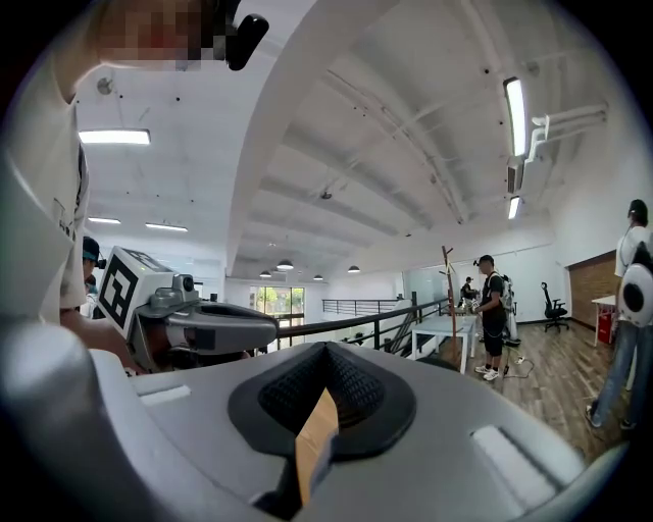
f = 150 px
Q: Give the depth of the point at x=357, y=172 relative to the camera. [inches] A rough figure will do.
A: 110 in.
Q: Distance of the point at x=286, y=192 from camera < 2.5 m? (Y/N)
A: N.
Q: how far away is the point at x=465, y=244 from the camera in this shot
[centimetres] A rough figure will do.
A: 413 cm.
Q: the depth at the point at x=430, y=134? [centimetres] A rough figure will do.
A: 166 cm.
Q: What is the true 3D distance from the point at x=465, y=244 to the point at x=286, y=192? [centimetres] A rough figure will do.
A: 573 cm.
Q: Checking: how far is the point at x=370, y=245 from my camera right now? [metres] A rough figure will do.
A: 6.98 m.
